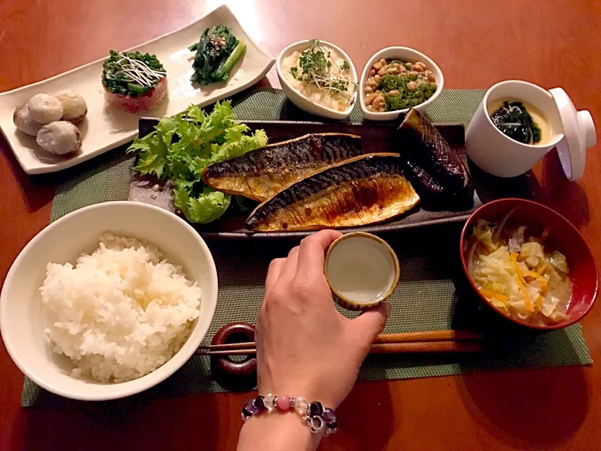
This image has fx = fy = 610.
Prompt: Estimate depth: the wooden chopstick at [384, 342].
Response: 0.452 m

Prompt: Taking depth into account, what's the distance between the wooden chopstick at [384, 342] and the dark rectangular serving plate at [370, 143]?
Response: 0.197 m

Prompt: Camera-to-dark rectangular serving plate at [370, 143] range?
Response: 0.560 m

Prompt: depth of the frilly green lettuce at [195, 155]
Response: 0.521 m

